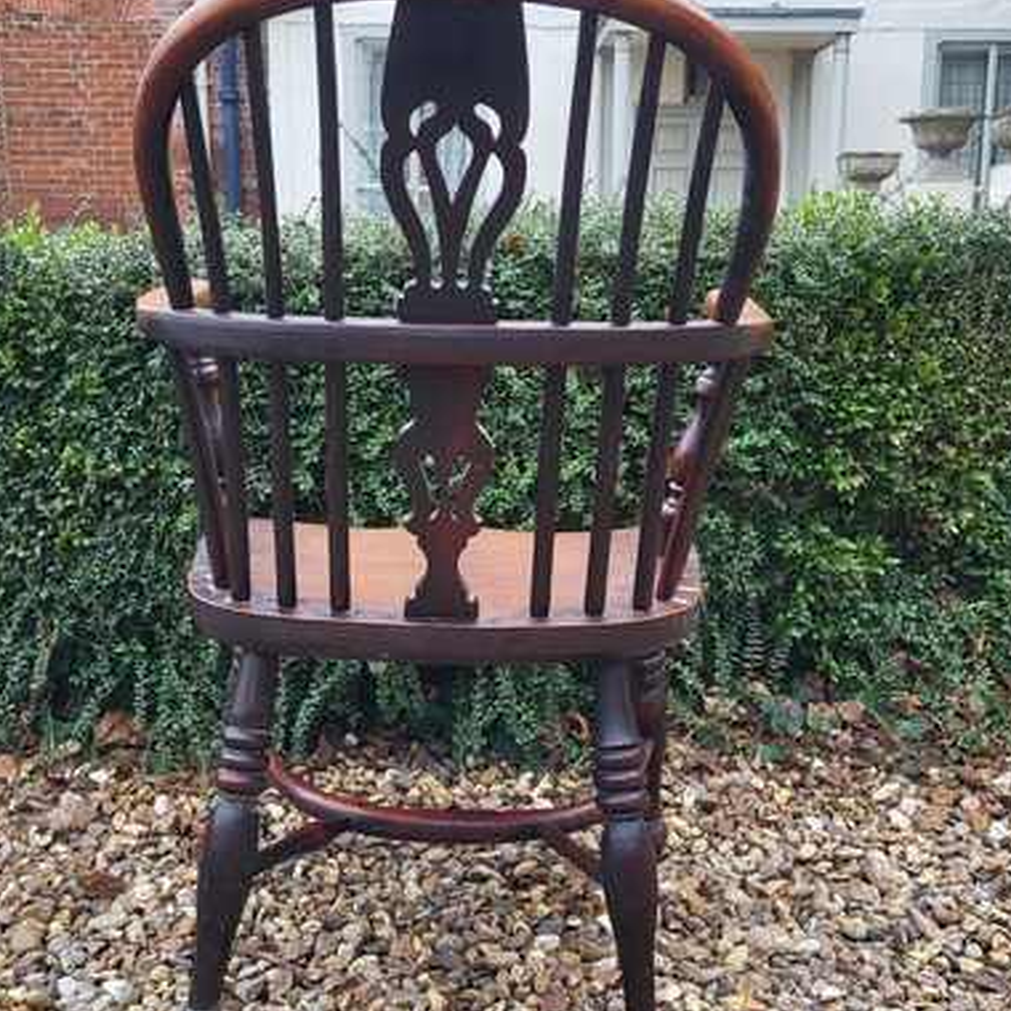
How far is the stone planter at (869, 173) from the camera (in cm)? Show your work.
Opposite edges: (838, 167), (899, 167)
True size: about 38.4 cm
Apparent size = 899 - 838 = 61 px
Focal length: about 1120 px
Distance = focal length * true size / apparent size = 1120 * 38.4 / 61 = 705.0 cm
